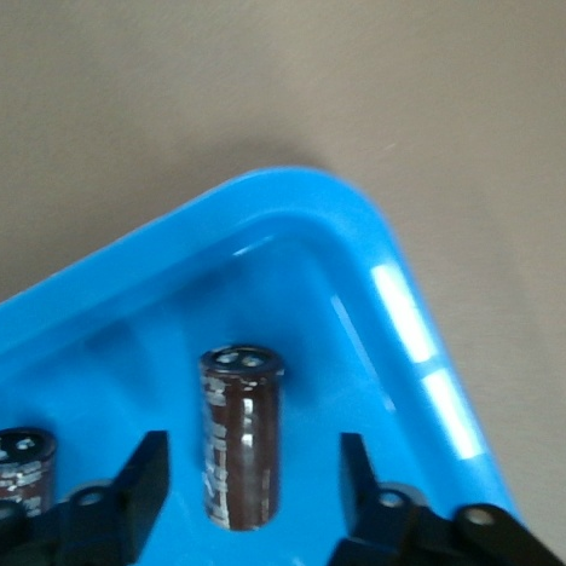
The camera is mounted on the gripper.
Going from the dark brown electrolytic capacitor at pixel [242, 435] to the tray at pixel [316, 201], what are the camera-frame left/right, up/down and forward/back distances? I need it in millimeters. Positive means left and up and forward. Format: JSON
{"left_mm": -24, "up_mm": 76, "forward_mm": -29}
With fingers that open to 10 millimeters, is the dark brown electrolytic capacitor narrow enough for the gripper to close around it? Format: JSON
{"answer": false}
